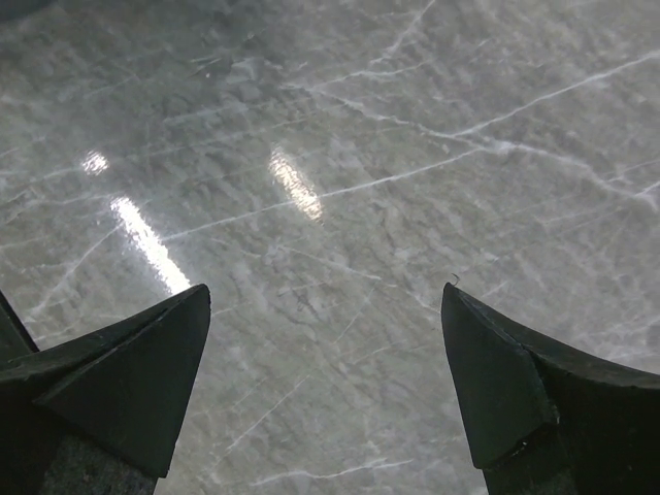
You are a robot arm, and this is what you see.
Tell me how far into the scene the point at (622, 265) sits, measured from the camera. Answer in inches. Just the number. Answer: 14.2
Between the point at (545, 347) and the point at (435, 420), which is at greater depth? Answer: point at (435, 420)
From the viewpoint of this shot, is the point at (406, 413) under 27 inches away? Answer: yes
